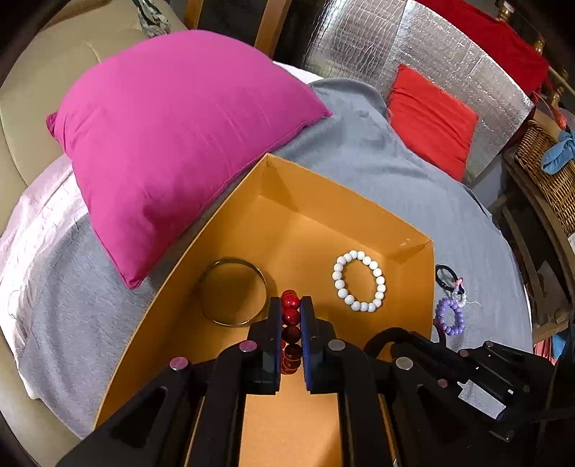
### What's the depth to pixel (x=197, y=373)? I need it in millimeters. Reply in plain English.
68 mm or so.

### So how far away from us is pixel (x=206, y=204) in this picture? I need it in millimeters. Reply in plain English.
192 mm, roughly.

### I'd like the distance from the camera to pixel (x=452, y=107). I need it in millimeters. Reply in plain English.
Roughly 562 mm from the viewpoint.

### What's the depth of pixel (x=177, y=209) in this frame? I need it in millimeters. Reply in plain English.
Looks like 168 mm.

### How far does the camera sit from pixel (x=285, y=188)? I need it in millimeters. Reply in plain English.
That's 230 mm.

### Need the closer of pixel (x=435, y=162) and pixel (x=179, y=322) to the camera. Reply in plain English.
Closer: pixel (x=179, y=322)

